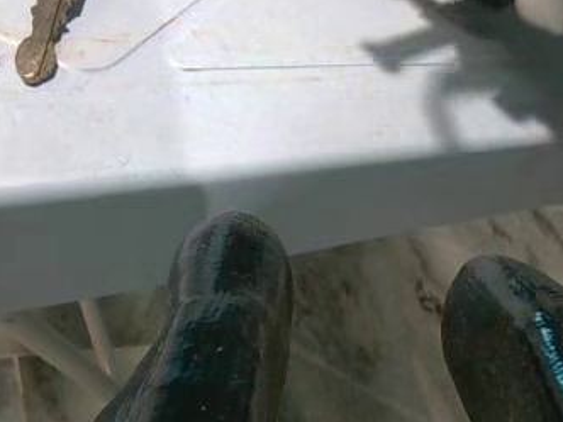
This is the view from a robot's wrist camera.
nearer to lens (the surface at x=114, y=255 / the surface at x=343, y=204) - The surface at x=114, y=255.
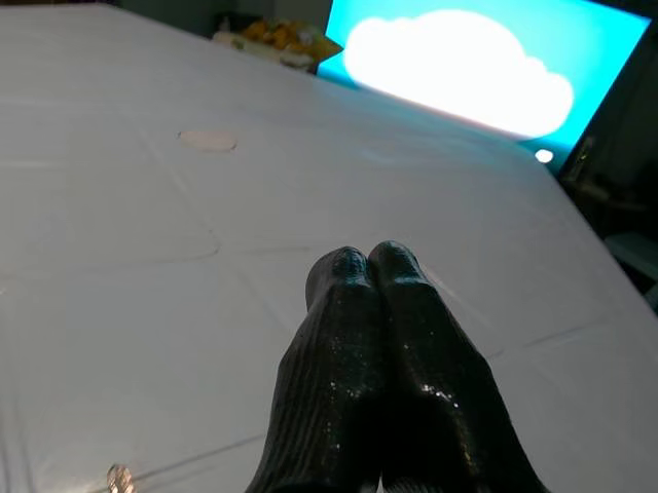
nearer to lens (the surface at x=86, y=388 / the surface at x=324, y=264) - The surface at x=324, y=264.
